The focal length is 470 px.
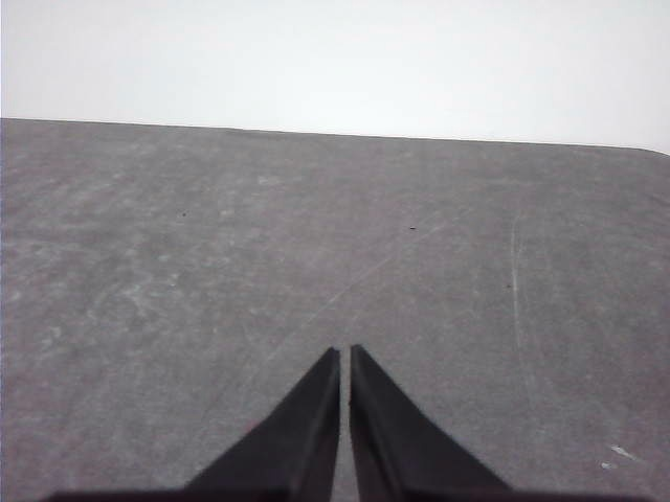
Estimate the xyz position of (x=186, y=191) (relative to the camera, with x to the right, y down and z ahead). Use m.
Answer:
(-0.171, -0.063, 0.516)

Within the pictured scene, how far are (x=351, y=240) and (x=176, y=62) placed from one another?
408 mm

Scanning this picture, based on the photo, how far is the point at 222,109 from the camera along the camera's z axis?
2.241ft

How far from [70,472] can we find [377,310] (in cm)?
20.6

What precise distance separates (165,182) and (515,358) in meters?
0.411

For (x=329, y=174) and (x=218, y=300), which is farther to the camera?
(x=329, y=174)

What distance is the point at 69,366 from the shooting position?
0.290m

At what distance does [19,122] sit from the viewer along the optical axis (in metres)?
0.701

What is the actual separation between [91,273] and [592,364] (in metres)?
0.369

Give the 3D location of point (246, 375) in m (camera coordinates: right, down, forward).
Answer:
(-0.059, 0.077, 0.288)

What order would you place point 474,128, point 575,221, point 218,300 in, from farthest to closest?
point 474,128, point 575,221, point 218,300

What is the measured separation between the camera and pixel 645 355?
1.030ft

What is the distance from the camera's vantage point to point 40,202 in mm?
483

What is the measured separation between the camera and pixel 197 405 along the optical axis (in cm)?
26.8

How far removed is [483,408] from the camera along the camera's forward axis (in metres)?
0.272

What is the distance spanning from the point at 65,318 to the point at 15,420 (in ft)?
0.290

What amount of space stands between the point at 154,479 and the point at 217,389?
2.34 inches

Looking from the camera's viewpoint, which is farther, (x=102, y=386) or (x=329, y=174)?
(x=329, y=174)

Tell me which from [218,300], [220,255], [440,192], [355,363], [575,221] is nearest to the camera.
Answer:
[355,363]

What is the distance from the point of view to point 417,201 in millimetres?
510

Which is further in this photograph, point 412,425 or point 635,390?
point 635,390

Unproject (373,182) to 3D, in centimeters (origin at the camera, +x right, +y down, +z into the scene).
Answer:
(3.4, -7.9, 55.3)

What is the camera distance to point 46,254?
400mm
